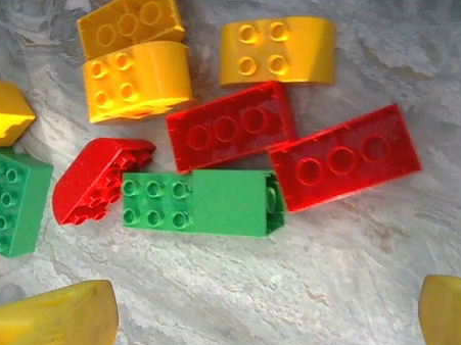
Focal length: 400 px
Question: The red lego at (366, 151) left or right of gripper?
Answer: right

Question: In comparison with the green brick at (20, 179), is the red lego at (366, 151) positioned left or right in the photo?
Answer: right

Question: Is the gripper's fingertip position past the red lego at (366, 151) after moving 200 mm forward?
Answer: Yes.

